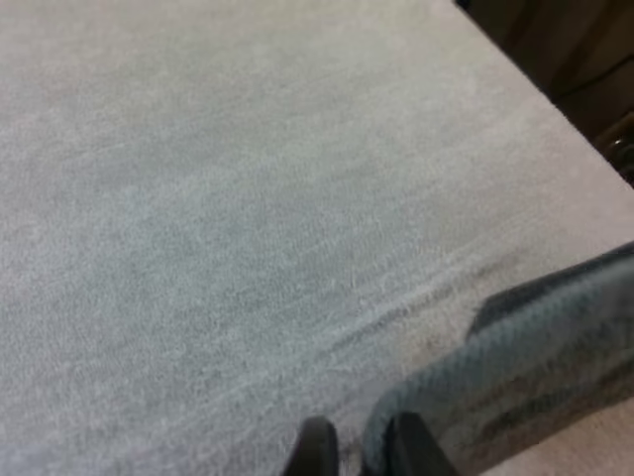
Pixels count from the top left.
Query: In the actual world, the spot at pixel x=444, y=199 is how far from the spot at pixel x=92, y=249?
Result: 23.9 centimetres
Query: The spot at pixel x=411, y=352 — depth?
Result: 37.1 centimetres
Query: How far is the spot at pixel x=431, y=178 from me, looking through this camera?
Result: 44.4 centimetres
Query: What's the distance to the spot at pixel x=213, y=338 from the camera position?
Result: 34.2 centimetres
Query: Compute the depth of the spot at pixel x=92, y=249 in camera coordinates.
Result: 35.2 centimetres
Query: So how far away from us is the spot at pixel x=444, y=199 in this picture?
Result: 43.8 centimetres
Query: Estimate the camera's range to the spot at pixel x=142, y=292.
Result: 34.6 centimetres
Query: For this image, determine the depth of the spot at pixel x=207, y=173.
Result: 39.9 centimetres
